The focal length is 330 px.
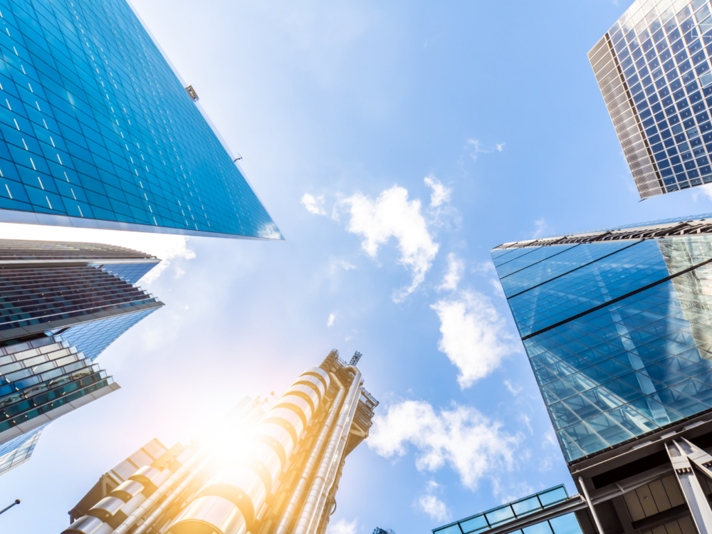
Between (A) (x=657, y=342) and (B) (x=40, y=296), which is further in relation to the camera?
(B) (x=40, y=296)

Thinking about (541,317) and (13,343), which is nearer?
(541,317)

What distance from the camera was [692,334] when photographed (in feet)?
53.2

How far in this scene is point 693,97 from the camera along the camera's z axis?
2033 inches

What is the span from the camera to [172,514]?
21.8 m

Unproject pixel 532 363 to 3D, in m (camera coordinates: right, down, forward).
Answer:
(13.49, 7.30, 23.86)

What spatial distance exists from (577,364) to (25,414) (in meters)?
54.1

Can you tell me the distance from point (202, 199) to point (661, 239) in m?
65.0

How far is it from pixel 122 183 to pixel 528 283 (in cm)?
4864

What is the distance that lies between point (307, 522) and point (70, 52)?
1891 inches

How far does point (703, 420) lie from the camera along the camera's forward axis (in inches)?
446

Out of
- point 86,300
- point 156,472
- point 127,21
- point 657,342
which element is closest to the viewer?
point 657,342

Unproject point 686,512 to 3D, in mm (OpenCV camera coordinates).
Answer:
(12140, 9009, 11073)

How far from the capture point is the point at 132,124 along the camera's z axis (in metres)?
43.7

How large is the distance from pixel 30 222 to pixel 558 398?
36989mm

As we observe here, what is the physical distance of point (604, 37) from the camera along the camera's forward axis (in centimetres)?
6608

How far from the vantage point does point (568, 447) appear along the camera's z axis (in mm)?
14465

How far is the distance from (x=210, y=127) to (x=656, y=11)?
297 ft

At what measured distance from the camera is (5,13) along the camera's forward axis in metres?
27.8

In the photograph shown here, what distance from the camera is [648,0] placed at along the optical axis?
54.0 metres

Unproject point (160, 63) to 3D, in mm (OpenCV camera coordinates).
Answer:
(-35817, -37906, 64681)

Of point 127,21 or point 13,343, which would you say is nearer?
point 13,343

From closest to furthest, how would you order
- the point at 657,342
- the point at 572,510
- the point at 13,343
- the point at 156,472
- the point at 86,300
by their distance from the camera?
the point at 572,510 < the point at 657,342 < the point at 156,472 < the point at 13,343 < the point at 86,300
